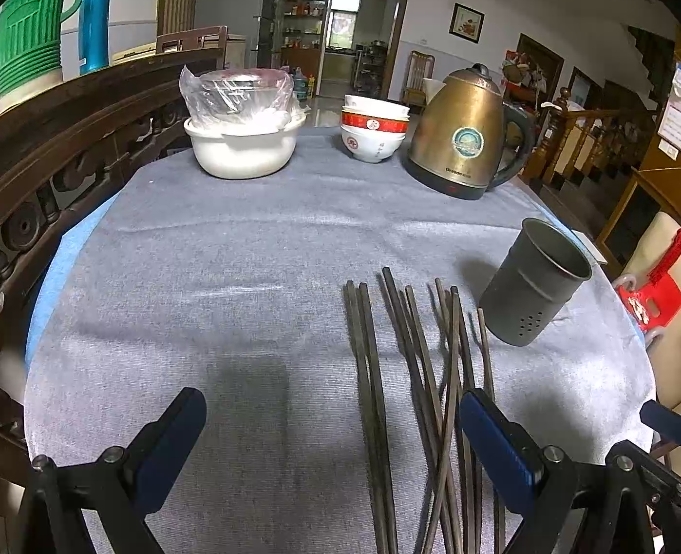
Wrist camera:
Depth estimate for pixel (190,151), please. Tell me briefly.

Approximately 17 in.

From where the camera sits, does pixel (319,165) lie nearer than pixel (354,195)? Yes or no?

no

What is the distance between the camera and pixel (220,445)? Answer in a sentence.

The depth is 6 in.

What's the distance between pixel (95,266) and pixel (287,50)? Tell me briefly.

roughly 177 in

Tell me the distance between pixel (569,197) and pixel (220,445). Tell me briefly.

~127 in

Which is nearer in depth, pixel (569,197) or pixel (95,266)? Tell me briefly.

Closer: pixel (95,266)

Tell me the distance from the viewpoint to pixel (287,50). Tell me briefly.

Roughly 130 in.

